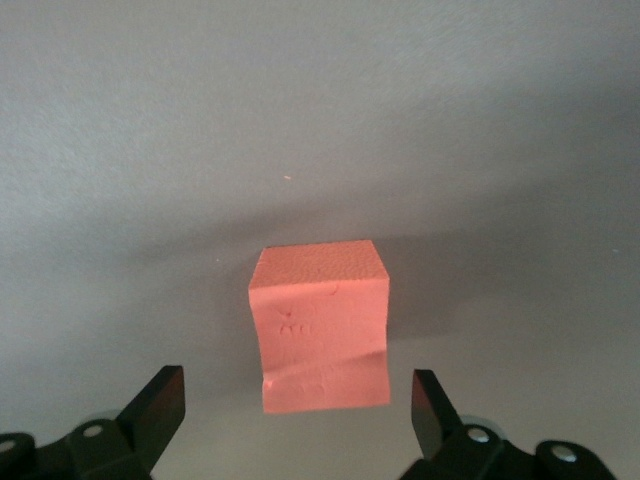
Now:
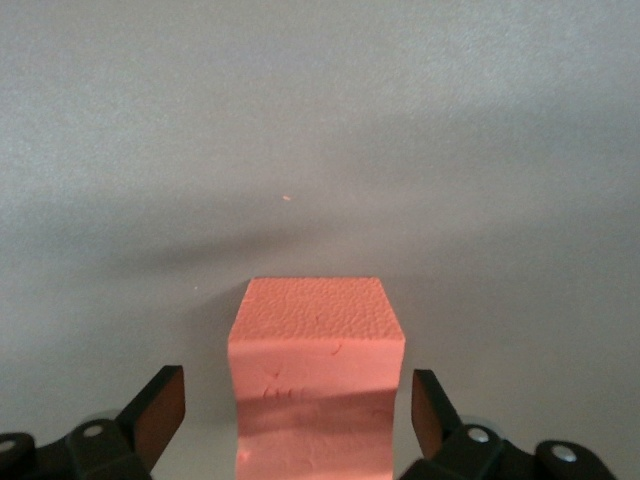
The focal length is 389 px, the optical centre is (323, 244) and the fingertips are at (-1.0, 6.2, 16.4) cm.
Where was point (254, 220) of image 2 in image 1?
[262, 198]
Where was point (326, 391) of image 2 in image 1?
[329, 325]
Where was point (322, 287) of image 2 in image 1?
[323, 249]
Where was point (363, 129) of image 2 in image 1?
[346, 114]
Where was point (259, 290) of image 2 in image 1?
[270, 255]
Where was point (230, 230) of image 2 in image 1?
[242, 208]
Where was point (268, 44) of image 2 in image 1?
[262, 49]
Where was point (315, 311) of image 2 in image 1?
[317, 265]
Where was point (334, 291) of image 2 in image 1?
[333, 251]
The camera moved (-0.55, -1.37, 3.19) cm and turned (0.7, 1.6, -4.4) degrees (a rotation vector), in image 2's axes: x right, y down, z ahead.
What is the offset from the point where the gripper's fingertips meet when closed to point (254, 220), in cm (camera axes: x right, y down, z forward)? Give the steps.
Same point in image 1: (262, 198)
Lens distortion: small
Corrected for the turn = (262, 198) rotated by (-0.7, -1.6, 4.4) degrees = (254, 198)
Shift in y = 198 - 220 = -22 px
Pixels from centre = 198 - 244 = -46 px
Depth = (focal length * move down - pixels from centre * move ahead) / shift = (389 * (-1.37) - (-46) * 3.19) / (-22) = (-532.93 - (-146.74)) / (-22) = -386.19 / (-22) = 17.6 cm
Right of the camera = (x - centre x) * depth / focal length = (254 - 323) * 17.6 / 389 = -3.1 cm
Down from the camera = (y - centre y) * depth / focal length = (220 - 244) * 17.6 / 389 = -1.1 cm
Offset = (right, down, depth) - fingertips = (-3.1, -1.1, 17.6) - (-1.0, 6.2, 16.4) = (-2.1, -7.3, 1.2) cm
Would the fingertips close on that exact spot? no
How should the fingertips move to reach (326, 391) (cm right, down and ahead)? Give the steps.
Same point in image 1: (329, 325)
Lens distortion: small
Corrected for the turn = (329, 325) rotated by (-0.7, -1.6, 4.4) degrees = (312, 330)
Shift in y = 330 - 391 = -61 px
Pixels from centre = 330 - 244 = 86 px
Depth = (focal length * move down - pixels from centre * move ahead) / shift = (389 * (-1.37) - 86 * 3.19) / (-61) = (-532.93 - 274.34) / (-61) = -807.27 / (-61) = 13.2 cm
Right of the camera = (x - centre x) * depth / focal length = (326 - 323) * 13.2 / 389 = 0.1 cm
Down from the camera = (y - centre y) * depth / focal length = (391 - 244) * 13.2 / 389 = 5.0 cm
Offset = (right, down, depth) - fingertips = (0.1, 5.0, 13.2) - (-1.0, 6.2, 16.4) = (1.1, -1.2, -3.2) cm
Would the fingertips close on that exact spot? maybe
